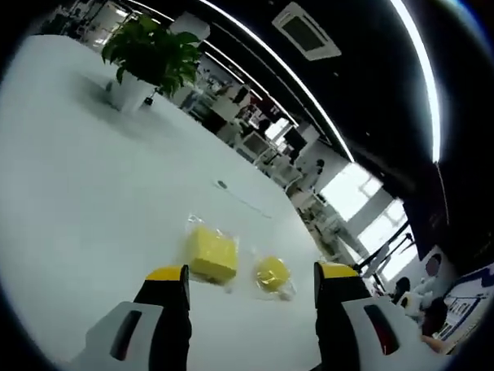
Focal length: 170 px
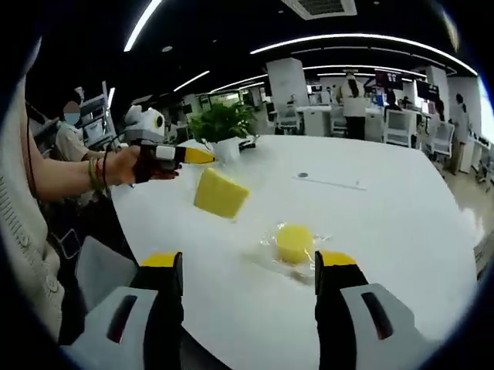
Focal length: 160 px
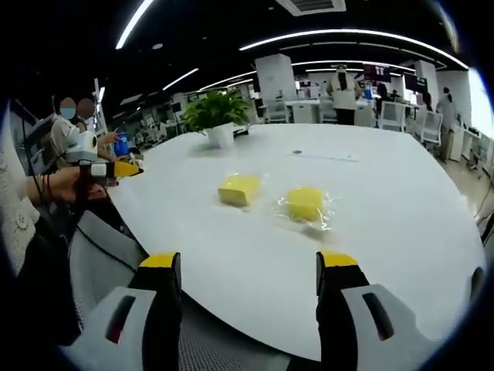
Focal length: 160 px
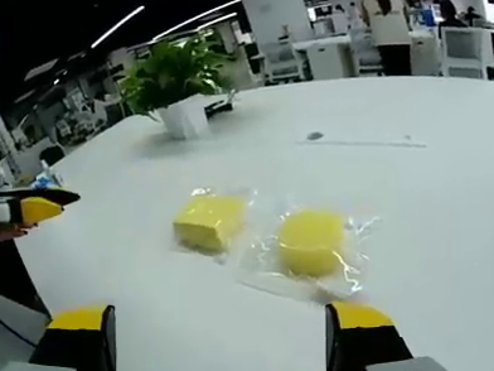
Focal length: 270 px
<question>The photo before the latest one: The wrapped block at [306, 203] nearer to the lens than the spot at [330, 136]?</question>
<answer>yes</answer>
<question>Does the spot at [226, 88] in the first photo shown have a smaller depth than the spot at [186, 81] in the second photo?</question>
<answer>yes</answer>
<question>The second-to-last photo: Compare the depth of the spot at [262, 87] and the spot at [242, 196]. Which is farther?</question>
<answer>the spot at [262, 87]</answer>
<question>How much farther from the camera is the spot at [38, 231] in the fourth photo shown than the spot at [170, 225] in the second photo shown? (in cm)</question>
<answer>12.5 cm</answer>
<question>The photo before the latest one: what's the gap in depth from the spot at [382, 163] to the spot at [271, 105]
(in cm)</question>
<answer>~299.4 cm</answer>
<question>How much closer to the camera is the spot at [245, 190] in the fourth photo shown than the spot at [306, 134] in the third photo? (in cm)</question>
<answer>37.5 cm</answer>
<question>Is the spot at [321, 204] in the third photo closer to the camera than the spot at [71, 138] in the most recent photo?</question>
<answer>yes</answer>
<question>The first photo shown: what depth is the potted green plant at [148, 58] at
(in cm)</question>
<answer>~33.0 cm</answer>
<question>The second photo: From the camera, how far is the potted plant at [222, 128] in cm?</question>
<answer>~75.4 cm</answer>
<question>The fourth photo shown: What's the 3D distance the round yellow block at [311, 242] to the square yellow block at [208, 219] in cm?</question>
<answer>~15.0 cm</answer>
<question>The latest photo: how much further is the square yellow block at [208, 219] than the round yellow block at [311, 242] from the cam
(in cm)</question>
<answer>~8.4 cm</answer>
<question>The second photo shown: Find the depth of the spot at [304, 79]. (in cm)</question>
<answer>~488.7 cm</answer>
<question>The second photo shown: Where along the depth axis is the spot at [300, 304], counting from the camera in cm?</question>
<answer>~21.2 cm</answer>
